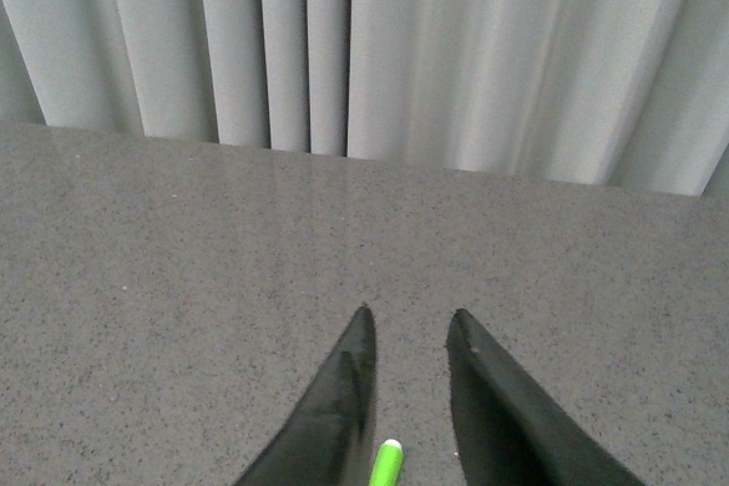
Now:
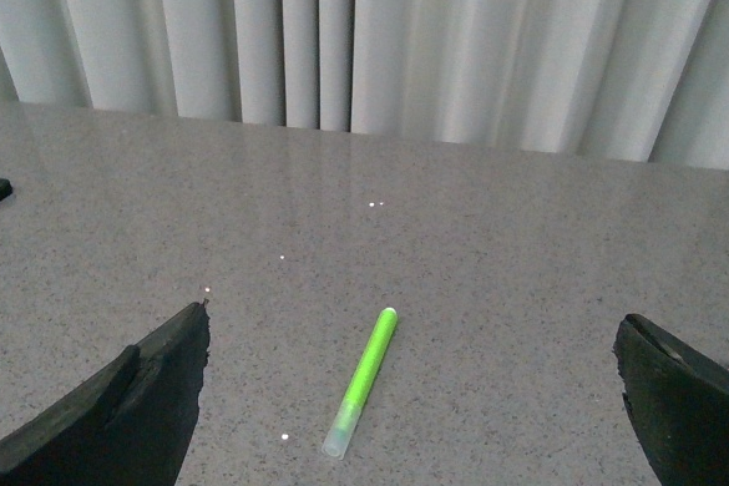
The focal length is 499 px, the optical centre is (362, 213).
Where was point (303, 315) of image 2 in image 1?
hidden
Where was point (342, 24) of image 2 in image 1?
[335, 30]
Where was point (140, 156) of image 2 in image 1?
[92, 192]
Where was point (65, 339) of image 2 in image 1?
out of view
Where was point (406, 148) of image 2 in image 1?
[413, 179]
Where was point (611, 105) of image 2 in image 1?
[660, 128]
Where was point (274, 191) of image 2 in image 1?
[251, 243]
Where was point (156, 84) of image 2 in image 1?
[119, 96]
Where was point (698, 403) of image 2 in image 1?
on the gripper
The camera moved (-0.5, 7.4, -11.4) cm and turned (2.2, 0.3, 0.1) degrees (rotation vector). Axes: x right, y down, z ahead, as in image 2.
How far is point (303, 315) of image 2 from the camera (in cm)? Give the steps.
Same point in image 1: hidden, so can't triangulate
Estimated depth ≈ 42.1 cm
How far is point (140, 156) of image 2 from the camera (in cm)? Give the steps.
Same point in image 1: (92, 192)
Lens distortion: small
Without the rotation = (92, 192) rotated by (-2.2, -0.3, -0.1) degrees = (89, 212)
Parallax in y = 212 - 156 = 56 px
Pixels from centre = 212 - 213 = -1 px
Depth = (focal length * move down - pixels from centre * move ahead) / parallax = (499 * 7.4 - (-1) * (-11.4)) / 56 = (3692.6 - 11.4) / 56 = 3681.2 / 56 = 65.7 cm
